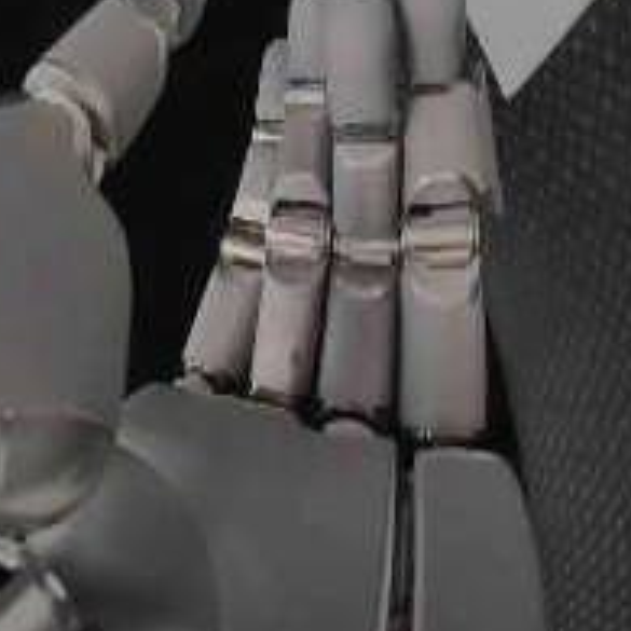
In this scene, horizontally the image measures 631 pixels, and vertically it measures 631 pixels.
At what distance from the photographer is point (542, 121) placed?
0.737 feet

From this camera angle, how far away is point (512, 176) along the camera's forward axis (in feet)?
0.88

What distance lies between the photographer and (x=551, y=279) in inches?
10.54

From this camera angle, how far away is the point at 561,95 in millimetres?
203

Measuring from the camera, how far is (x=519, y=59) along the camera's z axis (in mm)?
220

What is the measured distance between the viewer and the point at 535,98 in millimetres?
223

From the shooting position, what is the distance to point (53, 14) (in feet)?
2.38

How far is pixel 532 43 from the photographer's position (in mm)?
205

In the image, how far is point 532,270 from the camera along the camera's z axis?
0.29 meters
